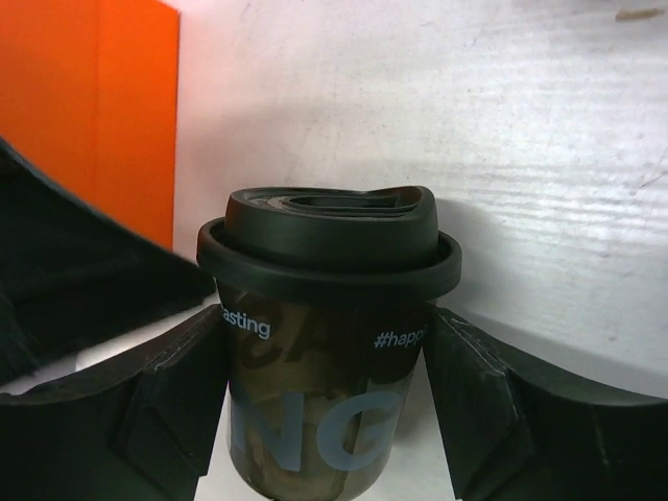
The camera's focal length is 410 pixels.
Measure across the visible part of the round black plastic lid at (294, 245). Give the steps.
Real size ≈ 8.2 cm
Edge pixels: (198, 246), (457, 244)
Size in the image = √((457 - 198)² + (246 - 244)²) = 259 px
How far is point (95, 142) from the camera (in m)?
0.252
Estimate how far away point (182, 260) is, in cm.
16.7
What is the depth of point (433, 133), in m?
0.172
